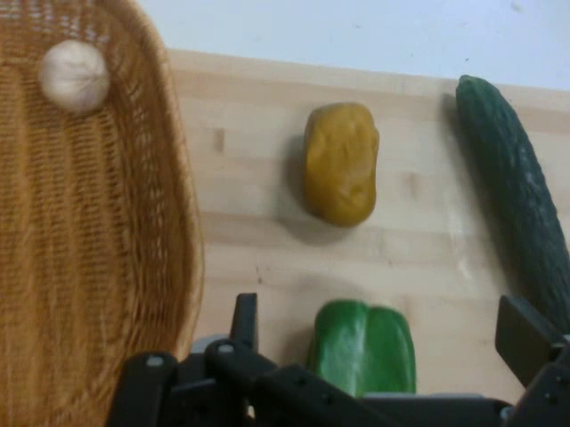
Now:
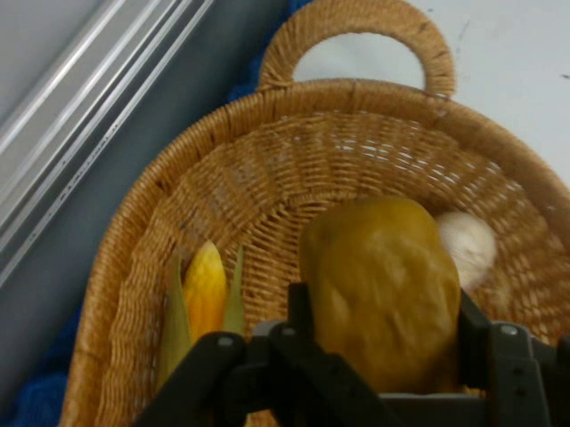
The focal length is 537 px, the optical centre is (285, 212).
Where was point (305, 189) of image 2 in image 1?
out of view
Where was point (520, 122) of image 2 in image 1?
out of view
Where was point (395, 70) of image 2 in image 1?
out of view
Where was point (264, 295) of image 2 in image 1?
out of view
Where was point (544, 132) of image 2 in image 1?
out of view
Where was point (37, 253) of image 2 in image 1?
out of view
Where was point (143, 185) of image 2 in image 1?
out of view
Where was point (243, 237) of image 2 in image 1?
out of view
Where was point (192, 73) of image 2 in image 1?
out of view
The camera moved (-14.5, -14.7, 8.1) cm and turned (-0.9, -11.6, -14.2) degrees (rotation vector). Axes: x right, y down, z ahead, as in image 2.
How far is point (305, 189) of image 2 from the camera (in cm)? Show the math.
In image 1: out of view, so can't triangulate
Depth ≈ 35.4 cm
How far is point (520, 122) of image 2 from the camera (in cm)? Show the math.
In image 1: out of view, so can't triangulate
Depth ≈ 40.5 cm
